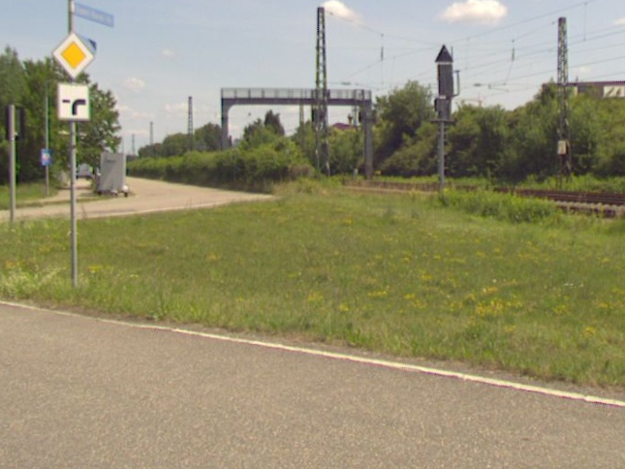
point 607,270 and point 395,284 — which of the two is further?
point 607,270

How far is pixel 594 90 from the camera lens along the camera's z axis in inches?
2955

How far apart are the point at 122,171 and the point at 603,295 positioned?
162 feet

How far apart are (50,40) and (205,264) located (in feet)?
16.1

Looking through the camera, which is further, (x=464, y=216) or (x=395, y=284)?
(x=464, y=216)

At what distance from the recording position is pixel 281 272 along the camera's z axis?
46.6 feet

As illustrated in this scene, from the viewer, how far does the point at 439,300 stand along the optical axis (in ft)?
35.7

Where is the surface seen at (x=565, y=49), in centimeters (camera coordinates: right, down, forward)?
(1594, -1128, 5969)

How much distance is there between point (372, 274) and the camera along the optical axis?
1435cm

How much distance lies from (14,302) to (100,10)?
3644 millimetres

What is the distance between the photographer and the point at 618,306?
10.4 meters

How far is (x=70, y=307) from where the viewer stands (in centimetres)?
1008

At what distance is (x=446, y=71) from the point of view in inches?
1552

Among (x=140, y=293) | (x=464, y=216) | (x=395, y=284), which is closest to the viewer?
(x=140, y=293)

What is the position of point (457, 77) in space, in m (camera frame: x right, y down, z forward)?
(5.91, -6.20, 38.69)

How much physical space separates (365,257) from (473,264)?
1.97 m

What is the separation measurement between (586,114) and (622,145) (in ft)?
18.2

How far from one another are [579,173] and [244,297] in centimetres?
5947

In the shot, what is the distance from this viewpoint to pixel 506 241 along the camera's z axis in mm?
21986

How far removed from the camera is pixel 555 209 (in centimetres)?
2862

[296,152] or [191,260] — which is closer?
[191,260]

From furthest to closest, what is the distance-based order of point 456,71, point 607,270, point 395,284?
1. point 456,71
2. point 607,270
3. point 395,284

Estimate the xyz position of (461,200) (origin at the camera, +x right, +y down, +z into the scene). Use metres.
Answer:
(5.71, -1.30, 36.78)
